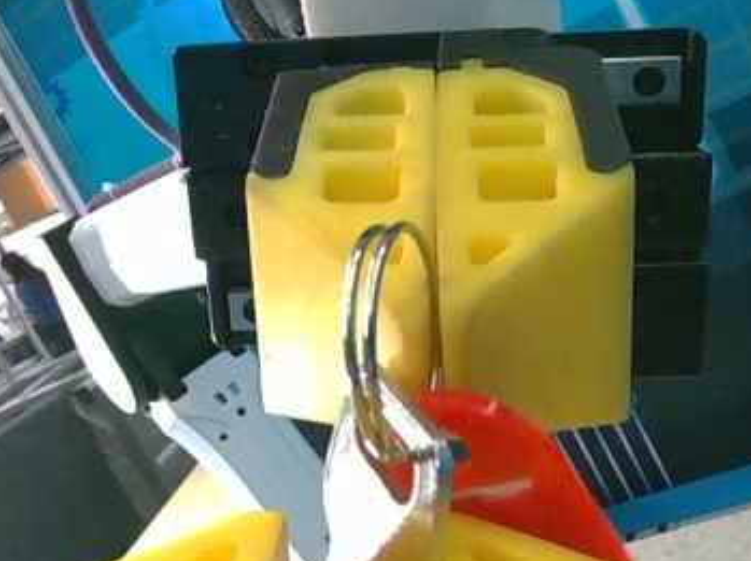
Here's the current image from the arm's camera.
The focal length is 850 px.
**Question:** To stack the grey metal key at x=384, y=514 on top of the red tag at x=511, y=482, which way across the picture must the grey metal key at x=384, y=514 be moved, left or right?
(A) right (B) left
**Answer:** (A)

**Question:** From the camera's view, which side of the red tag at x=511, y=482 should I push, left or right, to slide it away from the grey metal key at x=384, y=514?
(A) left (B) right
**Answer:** (A)

